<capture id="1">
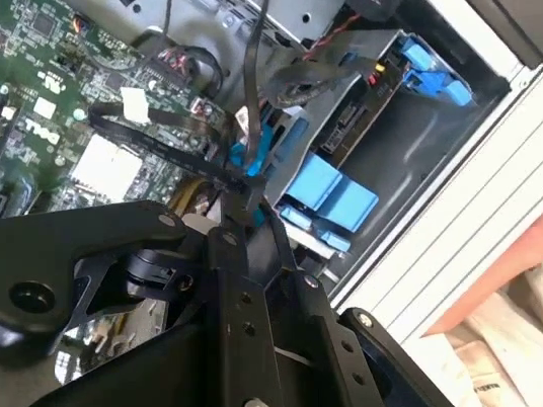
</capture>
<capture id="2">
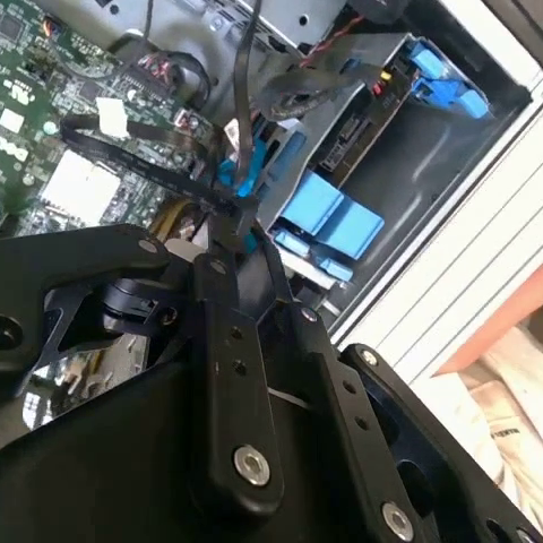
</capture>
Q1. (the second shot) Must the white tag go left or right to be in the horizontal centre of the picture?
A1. right

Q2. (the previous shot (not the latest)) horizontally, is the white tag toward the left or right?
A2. left

